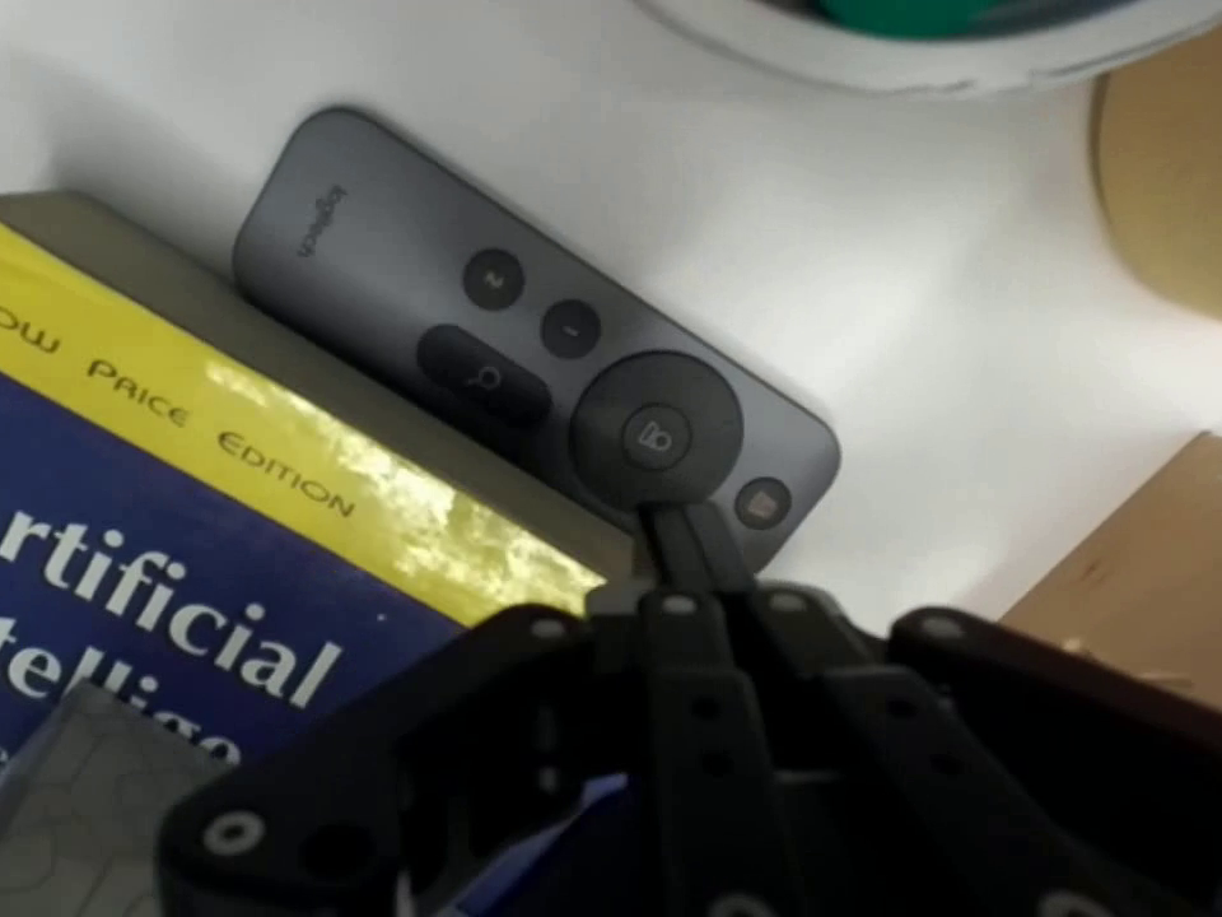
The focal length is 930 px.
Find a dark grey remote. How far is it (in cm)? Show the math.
Pixel: (388, 263)
Endpoints: (268, 183), (798, 520)
Span in the image = √((798 − 268)² + (520 − 183)²) = 628 px
Physical span ≈ 14.0 cm
Distance = focal length × physical span / span in the image = 930 × 14.0 / 628 = 20.7 cm
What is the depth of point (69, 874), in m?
0.149
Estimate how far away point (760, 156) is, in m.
0.195
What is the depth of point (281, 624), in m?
0.184
